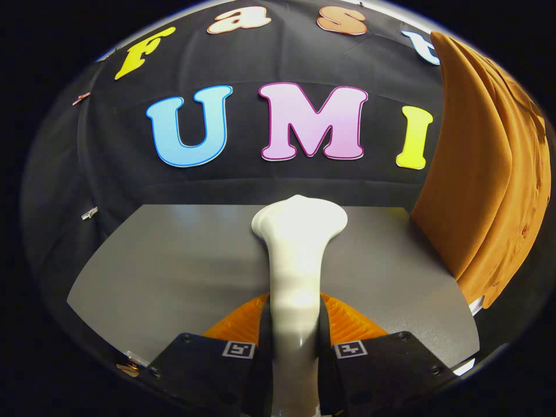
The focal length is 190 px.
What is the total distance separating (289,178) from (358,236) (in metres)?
0.45

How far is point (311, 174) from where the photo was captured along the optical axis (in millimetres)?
636

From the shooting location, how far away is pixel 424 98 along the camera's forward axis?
1.423 feet

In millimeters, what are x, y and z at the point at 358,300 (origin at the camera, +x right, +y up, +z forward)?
(74, -100, 147)

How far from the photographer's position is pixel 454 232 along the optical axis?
5.79 inches

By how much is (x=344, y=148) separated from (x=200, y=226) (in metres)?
0.53

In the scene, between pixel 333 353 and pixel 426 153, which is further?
pixel 426 153

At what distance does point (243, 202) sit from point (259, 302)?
586mm

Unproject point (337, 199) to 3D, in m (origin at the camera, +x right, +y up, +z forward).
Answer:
(0.222, 0.040, 0.680)

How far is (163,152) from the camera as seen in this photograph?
22.29 inches

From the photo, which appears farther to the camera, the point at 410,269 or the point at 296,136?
the point at 296,136

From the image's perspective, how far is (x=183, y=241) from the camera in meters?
0.23

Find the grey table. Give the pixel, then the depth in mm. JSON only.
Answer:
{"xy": [171, 272], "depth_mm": 179}

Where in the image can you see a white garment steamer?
(295, 255)

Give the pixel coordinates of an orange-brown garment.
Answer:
(493, 173)

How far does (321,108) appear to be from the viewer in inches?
20.10

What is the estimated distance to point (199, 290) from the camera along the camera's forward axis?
16.1 centimetres

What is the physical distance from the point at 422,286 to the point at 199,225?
29.9cm

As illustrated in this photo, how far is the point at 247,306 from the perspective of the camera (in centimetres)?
11.3

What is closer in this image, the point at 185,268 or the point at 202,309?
the point at 202,309

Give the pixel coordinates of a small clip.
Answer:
(90, 213)
